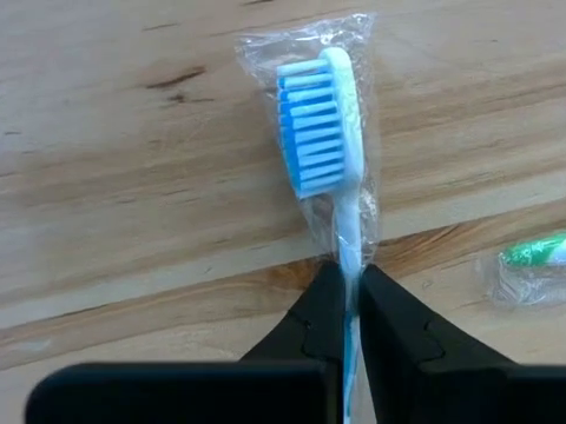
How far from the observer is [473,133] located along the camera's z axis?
7.7 centimetres

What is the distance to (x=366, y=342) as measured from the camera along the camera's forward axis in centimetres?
7.9

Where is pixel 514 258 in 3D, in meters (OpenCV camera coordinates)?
(0.057, 0.011, 0.090)

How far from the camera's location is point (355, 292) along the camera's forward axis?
8.6cm

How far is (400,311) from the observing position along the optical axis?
0.071m

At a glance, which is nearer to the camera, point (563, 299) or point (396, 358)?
point (396, 358)

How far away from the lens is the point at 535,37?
7.0cm

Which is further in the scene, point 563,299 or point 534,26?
point 563,299

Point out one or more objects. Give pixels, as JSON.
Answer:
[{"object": "blue-bristled toothbrush", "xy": [327, 130]}]

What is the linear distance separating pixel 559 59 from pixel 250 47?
0.061m

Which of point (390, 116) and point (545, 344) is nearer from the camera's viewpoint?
point (390, 116)

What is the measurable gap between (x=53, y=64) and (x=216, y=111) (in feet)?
0.091

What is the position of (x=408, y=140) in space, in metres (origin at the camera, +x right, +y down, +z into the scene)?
(0.026, -0.015, 0.077)

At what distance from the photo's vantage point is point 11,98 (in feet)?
0.226

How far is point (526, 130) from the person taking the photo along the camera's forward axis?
0.077 m

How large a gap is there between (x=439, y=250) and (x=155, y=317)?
67mm

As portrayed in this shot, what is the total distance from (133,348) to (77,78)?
59mm

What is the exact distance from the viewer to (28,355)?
89mm
